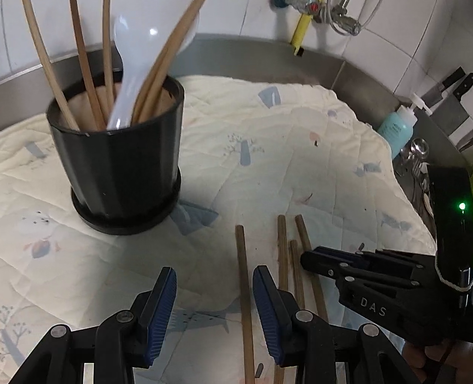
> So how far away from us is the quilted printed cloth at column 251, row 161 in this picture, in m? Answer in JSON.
{"answer_m": 0.284}
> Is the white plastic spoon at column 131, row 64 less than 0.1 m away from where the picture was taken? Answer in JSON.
{"answer": false}
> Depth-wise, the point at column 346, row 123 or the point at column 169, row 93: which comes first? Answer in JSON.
{"answer": "point at column 169, row 93"}
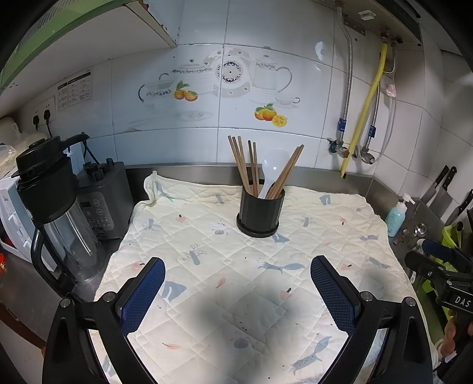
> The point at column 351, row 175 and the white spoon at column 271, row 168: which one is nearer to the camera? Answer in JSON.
{"answer": "white spoon at column 271, row 168"}
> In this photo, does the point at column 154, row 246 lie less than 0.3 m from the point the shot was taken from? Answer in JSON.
{"answer": false}
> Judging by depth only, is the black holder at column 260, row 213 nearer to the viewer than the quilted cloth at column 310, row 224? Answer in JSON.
{"answer": true}
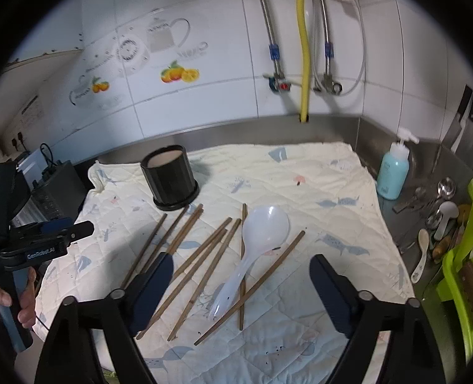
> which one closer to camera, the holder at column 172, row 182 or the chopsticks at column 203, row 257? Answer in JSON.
{"answer": "chopsticks"}
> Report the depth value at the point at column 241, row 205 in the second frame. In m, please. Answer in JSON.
{"answer_m": 0.438}
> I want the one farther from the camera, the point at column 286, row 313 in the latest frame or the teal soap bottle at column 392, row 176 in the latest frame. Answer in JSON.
{"answer": "teal soap bottle at column 392, row 176 in the latest frame"}
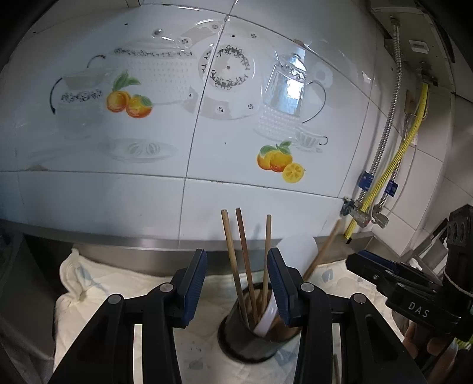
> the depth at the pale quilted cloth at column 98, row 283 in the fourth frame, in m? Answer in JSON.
{"answer_m": 0.231}
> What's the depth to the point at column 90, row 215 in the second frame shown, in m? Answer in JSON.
{"answer_m": 0.325}
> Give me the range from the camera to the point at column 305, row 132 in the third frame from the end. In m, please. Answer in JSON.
{"answer_m": 0.505}
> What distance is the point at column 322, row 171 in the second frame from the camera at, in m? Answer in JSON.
{"answer_m": 0.564}
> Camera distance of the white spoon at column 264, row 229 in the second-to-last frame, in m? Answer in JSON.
{"answer_m": 0.321}
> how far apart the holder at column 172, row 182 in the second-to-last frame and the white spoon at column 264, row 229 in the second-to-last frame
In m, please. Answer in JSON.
{"answer_m": 0.200}
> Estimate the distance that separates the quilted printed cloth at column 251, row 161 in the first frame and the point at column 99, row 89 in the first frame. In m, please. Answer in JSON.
{"answer_m": 0.190}
